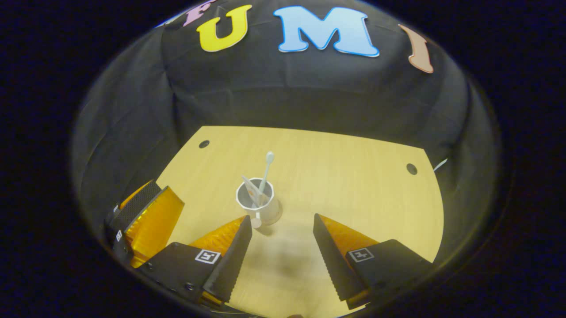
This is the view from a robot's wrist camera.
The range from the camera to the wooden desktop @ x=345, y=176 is 0.41 m.
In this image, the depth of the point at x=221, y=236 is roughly 0.10 m.
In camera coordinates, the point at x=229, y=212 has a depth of 0.36 m.
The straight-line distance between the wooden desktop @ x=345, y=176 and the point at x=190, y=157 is 0.63 m.
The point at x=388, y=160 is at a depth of 0.42 m.
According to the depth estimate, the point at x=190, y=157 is 0.54 m from the camera.
